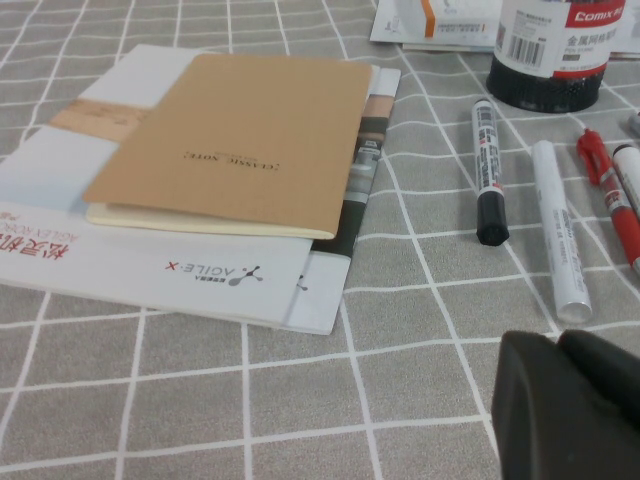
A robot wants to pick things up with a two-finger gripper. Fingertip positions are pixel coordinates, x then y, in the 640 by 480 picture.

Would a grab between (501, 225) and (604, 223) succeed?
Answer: No

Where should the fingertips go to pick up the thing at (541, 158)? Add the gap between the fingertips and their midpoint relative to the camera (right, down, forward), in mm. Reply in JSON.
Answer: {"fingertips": [[518, 218], [585, 224]], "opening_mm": 36, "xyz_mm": [134, -15, 343]}

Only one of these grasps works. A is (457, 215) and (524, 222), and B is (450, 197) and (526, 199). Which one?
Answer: B

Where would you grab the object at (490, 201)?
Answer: [[455, 163], [516, 167]]

